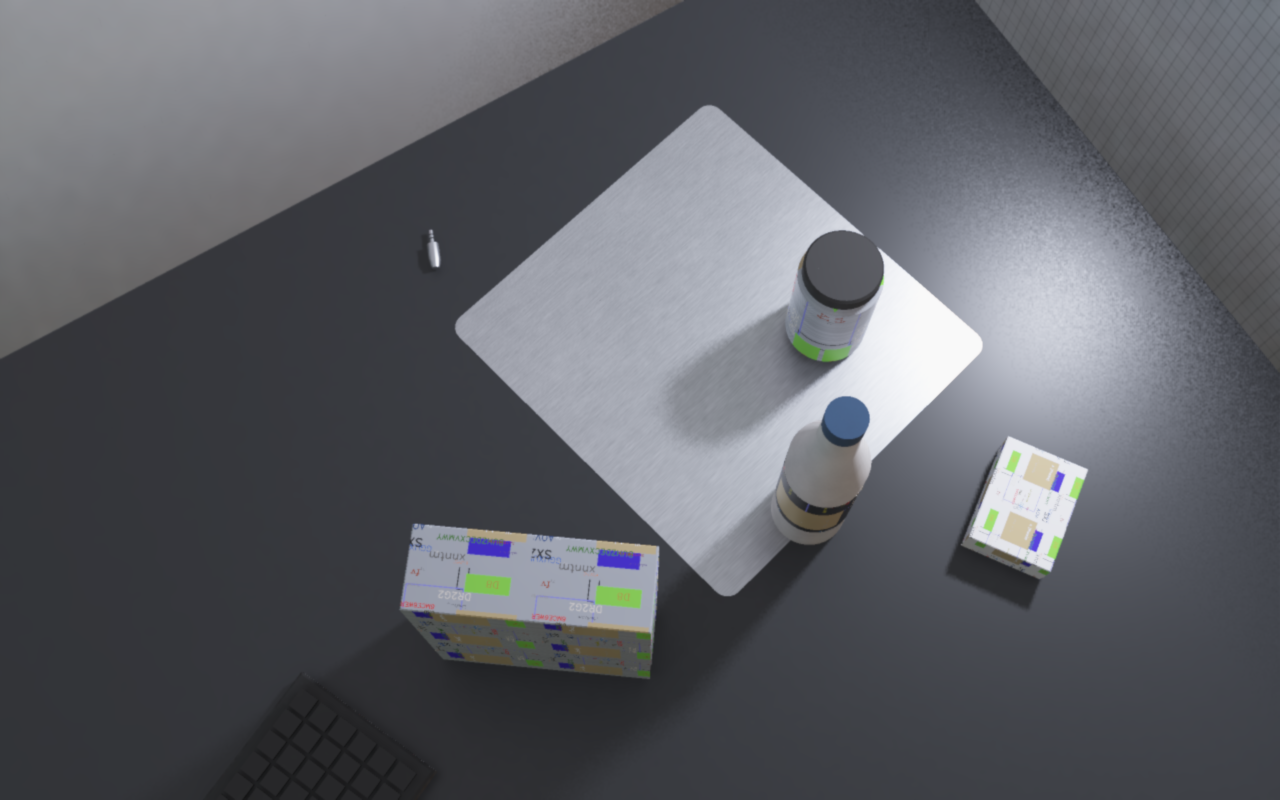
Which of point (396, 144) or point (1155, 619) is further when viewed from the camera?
point (396, 144)

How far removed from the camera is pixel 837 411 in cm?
90.7

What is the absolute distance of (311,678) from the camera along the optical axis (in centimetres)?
107.0

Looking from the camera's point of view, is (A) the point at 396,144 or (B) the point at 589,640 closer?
(B) the point at 589,640

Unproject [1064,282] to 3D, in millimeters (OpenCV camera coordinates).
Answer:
(364, -101, 1189)

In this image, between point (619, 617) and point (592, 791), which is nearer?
point (619, 617)

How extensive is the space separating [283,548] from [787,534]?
1.326ft

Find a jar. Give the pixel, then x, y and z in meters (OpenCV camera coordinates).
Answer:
[834, 295], at (0.147, -0.079, 1.052)

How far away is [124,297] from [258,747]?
0.407m

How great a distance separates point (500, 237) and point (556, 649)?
0.392 m

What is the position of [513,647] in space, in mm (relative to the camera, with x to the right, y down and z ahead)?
(-91, 177, 993)

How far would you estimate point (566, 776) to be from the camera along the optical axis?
3.461ft

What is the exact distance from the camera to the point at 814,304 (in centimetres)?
107.0

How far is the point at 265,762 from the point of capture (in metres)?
1.042

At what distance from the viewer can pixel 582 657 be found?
100.7 cm

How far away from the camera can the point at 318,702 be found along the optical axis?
1060 millimetres

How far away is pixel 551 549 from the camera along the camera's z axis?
35.55 inches

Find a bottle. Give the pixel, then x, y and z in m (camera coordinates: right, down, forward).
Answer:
(823, 473), at (0.127, 0.051, 0.962)

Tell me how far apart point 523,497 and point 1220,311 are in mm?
610
